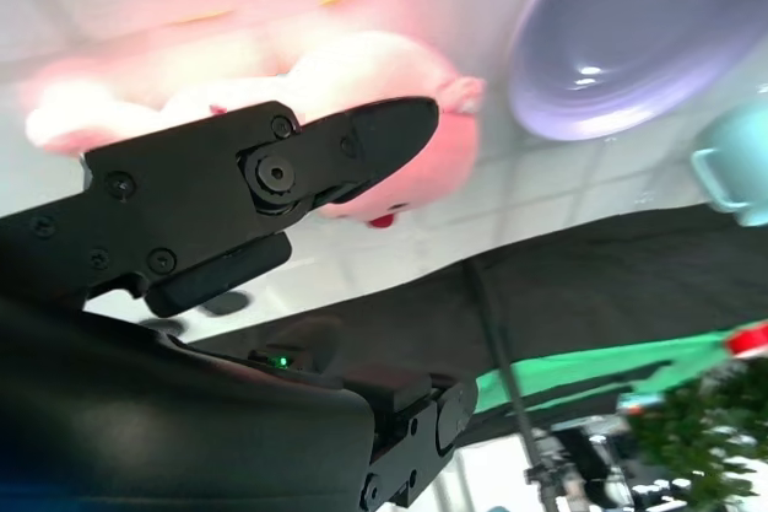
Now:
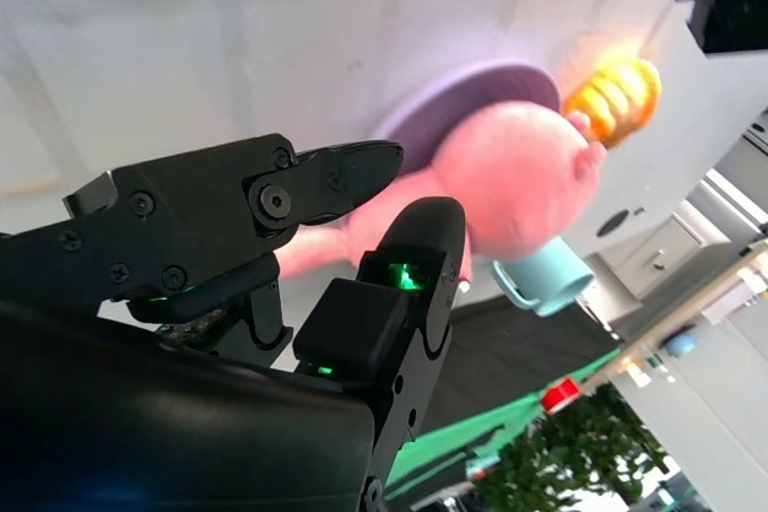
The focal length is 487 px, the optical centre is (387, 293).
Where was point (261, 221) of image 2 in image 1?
on the gripper
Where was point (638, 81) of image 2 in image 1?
out of view
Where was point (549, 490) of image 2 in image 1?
[715, 451]
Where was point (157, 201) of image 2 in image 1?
on the gripper
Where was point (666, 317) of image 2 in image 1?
out of view
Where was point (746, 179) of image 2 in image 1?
out of view
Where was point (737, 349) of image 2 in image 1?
out of view
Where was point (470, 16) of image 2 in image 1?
out of view
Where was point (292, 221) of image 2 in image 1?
on the gripper
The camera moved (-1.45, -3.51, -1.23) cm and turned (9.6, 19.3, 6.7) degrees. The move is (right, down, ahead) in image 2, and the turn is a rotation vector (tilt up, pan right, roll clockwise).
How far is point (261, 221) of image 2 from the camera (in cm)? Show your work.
Same point in image 1: it moves with the camera, so can't triangulate
Estimated depth: about 9.4 cm
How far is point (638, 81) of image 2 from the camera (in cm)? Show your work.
Same point in image 1: out of view, so can't triangulate
Estimated depth: about 38.2 cm
